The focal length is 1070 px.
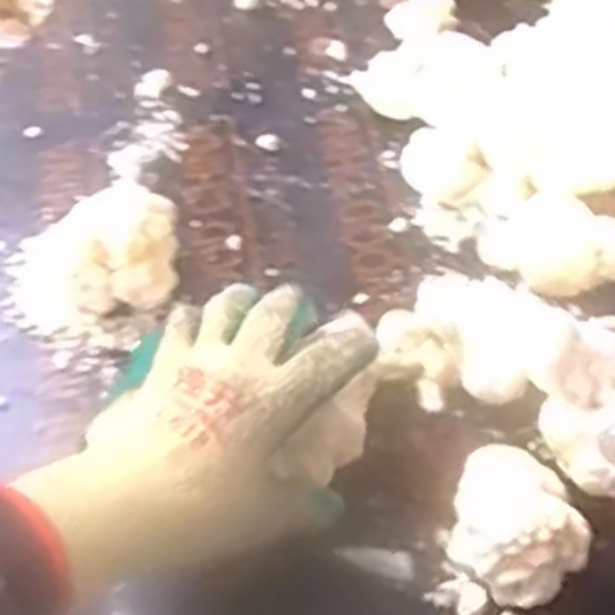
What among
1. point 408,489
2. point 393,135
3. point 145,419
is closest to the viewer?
point 145,419

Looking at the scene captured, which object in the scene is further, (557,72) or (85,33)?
(85,33)

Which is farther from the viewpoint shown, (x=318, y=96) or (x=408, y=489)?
(x=318, y=96)

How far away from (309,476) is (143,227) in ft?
0.639

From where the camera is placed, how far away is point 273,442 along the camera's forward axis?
0.504 m

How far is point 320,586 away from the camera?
533 millimetres

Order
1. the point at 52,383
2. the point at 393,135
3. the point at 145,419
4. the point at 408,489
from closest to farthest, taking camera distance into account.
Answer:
the point at 145,419 → the point at 408,489 → the point at 52,383 → the point at 393,135

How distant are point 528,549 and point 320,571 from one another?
10.4 cm

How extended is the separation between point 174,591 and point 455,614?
0.457 feet

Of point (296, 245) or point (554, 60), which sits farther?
point (554, 60)

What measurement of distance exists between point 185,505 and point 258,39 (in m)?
0.470

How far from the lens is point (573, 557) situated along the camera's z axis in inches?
20.40

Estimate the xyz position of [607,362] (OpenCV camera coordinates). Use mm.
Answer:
(159, 29, 560)

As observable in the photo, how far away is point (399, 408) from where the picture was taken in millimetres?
601

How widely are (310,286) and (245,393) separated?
187mm

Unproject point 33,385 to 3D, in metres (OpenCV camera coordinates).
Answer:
(-0.159, 0.045, 0.631)

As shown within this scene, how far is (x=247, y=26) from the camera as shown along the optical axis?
2.786 ft

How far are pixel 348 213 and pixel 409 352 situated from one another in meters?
0.134

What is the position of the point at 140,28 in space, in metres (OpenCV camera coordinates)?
(-0.134, -0.224, 0.858)

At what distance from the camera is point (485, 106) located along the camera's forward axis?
2.382 feet

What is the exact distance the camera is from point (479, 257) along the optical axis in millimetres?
680

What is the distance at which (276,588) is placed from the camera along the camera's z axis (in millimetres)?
534

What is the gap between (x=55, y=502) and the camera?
1.503ft
